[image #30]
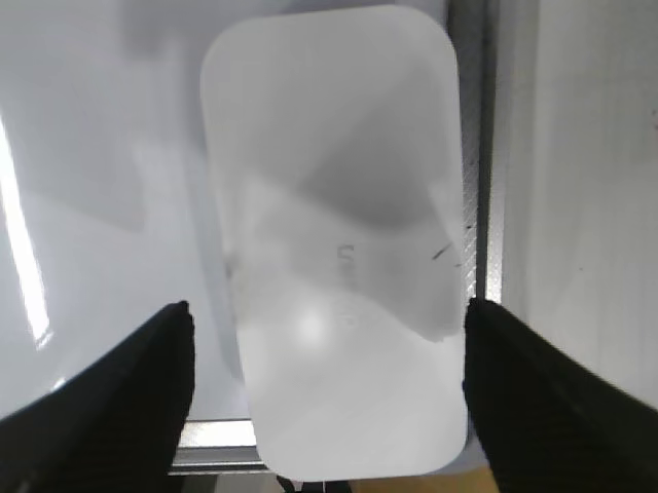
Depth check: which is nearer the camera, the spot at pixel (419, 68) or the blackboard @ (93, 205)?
the spot at pixel (419, 68)

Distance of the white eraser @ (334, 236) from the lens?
0.125 m

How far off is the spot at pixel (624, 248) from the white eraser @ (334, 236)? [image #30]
0.105 m

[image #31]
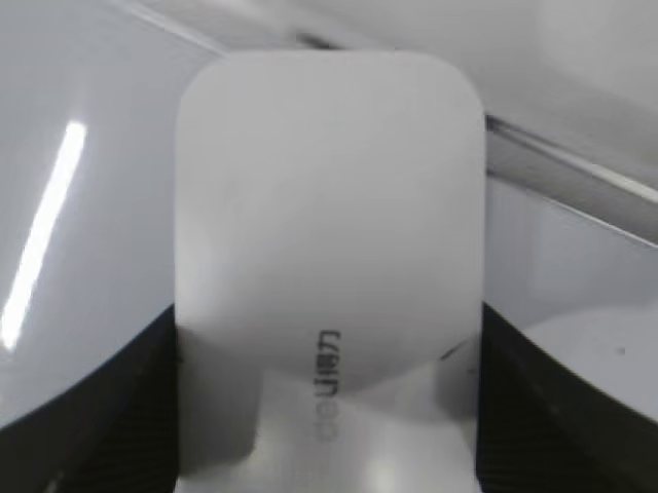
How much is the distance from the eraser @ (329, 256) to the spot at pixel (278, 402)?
0.031 m

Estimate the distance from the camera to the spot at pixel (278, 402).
0.100 m

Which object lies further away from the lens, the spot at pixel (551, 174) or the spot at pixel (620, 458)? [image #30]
the spot at pixel (551, 174)

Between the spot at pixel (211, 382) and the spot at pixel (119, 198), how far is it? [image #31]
0.051 m

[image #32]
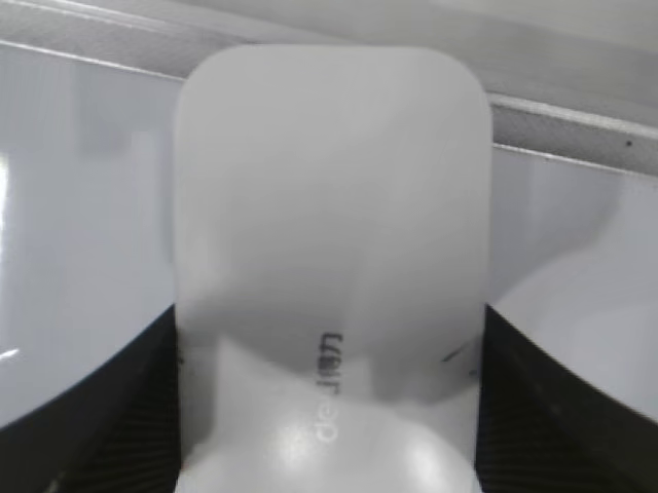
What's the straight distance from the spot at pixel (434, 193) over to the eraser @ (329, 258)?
0.023 m

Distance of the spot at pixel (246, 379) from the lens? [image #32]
0.100 m

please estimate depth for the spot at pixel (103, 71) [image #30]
0.147 m

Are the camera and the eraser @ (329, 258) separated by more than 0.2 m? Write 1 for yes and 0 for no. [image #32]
0

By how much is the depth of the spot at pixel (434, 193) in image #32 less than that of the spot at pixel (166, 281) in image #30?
0.070 m

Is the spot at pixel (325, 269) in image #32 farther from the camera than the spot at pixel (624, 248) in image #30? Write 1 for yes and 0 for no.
0

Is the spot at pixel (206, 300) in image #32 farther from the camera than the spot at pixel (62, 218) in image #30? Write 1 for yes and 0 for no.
0

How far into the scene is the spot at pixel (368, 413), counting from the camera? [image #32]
0.100 m

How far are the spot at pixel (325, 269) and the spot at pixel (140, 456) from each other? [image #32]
0.044 m

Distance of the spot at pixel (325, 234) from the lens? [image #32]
0.096 m

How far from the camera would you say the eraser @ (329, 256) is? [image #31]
0.097 m

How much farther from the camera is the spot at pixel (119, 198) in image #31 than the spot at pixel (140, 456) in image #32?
0.041 m

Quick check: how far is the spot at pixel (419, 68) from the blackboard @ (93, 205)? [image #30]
0.107 m

